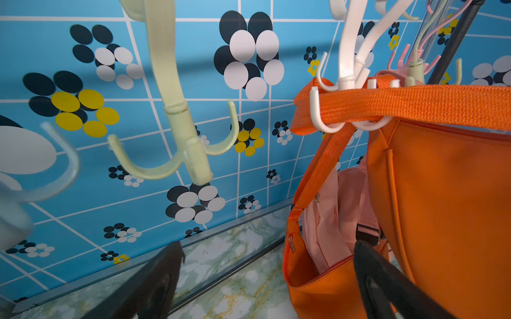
In a mirrored, selfie-style preview of this shot, which way from the cream plastic hook at (x=155, y=12) is the orange webbing at (x=467, y=105): right or left?
(a) right
(b) left

(b) left

Which would a vertical shutter slit moving right-to-left across the frame expose last, the orange webbing at (x=467, y=105) or the cream plastic hook at (x=155, y=12)?
(a) the orange webbing
(b) the cream plastic hook

(b) the cream plastic hook

If fog creeps into the image from the top edge, which of the orange webbing at (x=467, y=105) or the cream plastic hook at (x=155, y=12) is swallowed first?
(a) the cream plastic hook
(b) the orange webbing

(a) the cream plastic hook

